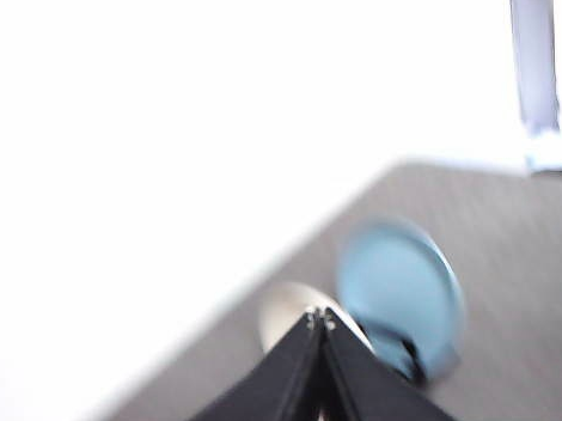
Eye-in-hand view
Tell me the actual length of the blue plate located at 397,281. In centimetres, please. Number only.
22.4

